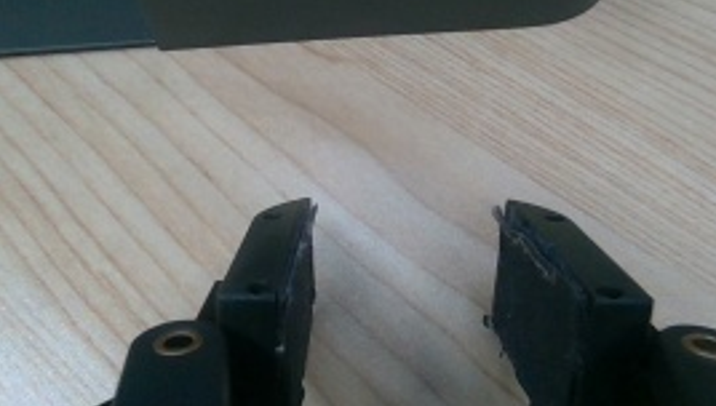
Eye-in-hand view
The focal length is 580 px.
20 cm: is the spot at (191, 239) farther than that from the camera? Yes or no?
no
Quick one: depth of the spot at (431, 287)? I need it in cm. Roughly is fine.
It's roughly 11 cm from the lens.
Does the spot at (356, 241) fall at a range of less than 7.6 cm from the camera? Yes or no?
no
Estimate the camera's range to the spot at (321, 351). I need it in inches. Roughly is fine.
It's about 4 in away.
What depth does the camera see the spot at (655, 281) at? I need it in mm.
Maybe 113 mm.
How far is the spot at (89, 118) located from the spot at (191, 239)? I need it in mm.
Estimated: 43 mm.
